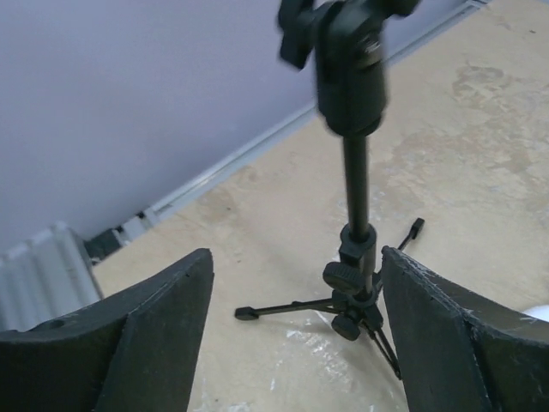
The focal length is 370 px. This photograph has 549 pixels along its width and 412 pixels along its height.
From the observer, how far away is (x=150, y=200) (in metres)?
0.494

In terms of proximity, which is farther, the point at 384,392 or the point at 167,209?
the point at 167,209

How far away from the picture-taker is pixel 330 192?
406 millimetres

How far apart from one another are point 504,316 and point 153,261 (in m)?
0.374

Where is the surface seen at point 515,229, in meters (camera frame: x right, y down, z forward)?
(0.230, 0.022, 0.339)

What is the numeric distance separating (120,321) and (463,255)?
13.03 inches

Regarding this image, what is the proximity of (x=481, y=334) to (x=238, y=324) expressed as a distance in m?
0.296

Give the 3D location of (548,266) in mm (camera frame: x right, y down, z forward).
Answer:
(244, 54, 314)

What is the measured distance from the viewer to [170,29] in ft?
1.246

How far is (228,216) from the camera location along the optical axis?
417mm

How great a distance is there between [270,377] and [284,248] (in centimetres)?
12.2

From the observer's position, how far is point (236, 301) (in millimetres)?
359

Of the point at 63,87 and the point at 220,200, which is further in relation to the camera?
the point at 220,200

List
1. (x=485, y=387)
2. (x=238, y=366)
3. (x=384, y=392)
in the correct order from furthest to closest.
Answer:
(x=238, y=366), (x=384, y=392), (x=485, y=387)

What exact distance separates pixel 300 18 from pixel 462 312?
91 millimetres

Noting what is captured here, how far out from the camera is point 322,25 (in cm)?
10.2

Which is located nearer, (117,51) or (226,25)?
(117,51)

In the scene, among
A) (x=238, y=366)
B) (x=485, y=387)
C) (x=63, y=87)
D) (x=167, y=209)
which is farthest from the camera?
(x=167, y=209)

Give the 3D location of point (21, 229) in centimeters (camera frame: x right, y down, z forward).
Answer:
(-27.8, 2.6, 42.4)

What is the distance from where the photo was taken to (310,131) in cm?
46.4

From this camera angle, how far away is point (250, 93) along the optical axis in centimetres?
48.3

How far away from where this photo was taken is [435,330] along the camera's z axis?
0.092m

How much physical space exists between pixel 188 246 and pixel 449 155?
0.992 feet
